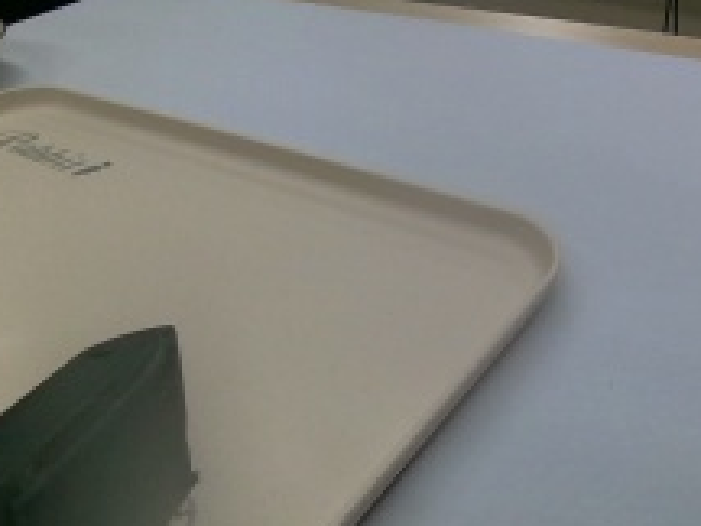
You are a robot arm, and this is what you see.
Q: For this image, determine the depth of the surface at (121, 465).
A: approximately 77 mm
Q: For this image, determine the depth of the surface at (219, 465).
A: approximately 202 mm
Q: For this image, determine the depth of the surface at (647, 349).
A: approximately 221 mm
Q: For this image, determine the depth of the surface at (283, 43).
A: approximately 515 mm
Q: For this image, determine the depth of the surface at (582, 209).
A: approximately 296 mm
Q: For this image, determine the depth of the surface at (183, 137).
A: approximately 388 mm
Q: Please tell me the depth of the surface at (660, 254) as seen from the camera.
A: approximately 261 mm
